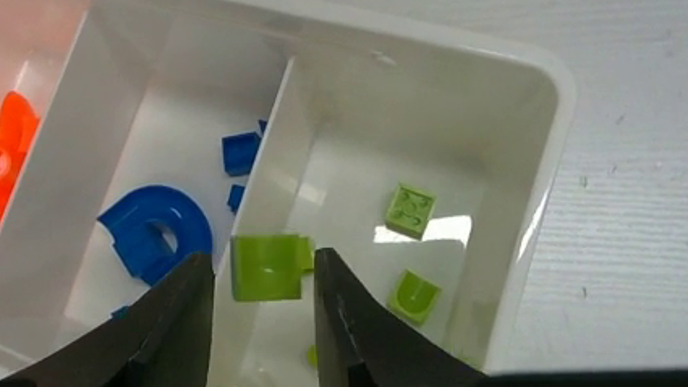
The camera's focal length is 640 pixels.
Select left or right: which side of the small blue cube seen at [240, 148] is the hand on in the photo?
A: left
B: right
B
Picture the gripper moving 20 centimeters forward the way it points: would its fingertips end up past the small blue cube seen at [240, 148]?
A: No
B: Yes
B
